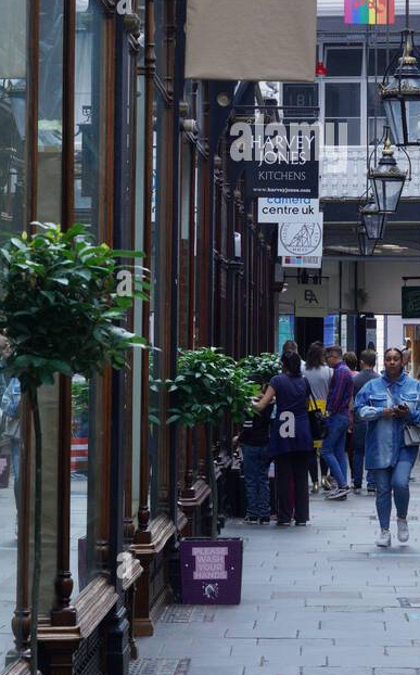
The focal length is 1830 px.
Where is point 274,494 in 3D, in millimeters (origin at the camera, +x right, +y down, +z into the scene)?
(672, 1634, 19331)

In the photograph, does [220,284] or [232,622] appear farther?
[220,284]

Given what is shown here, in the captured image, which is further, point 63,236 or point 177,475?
point 177,475

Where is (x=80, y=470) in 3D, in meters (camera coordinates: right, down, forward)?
(-0.62, 0.64, 9.00)

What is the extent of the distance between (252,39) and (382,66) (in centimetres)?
3755

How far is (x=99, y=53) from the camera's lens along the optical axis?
930 centimetres

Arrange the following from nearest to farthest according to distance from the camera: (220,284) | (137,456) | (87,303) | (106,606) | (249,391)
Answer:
(87,303) < (106,606) < (137,456) < (249,391) < (220,284)

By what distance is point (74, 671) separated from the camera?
8055 millimetres

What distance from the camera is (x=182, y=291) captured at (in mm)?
14726

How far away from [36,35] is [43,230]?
1341 millimetres

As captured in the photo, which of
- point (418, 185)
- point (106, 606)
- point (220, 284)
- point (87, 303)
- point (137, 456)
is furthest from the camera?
point (418, 185)

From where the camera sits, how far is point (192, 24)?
10.9 meters

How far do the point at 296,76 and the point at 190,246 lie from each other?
495 cm

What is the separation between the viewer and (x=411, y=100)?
17.7 meters

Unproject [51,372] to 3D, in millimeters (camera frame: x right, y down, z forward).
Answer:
(-480, 106, 5617)

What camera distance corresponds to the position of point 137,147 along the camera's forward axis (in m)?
11.2

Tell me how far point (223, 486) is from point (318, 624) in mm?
8028

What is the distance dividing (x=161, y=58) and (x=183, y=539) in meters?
3.39

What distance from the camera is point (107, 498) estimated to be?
9.69m

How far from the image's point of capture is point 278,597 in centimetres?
1293

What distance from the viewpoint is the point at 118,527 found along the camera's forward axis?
32.0 feet

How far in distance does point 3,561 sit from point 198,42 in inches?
186
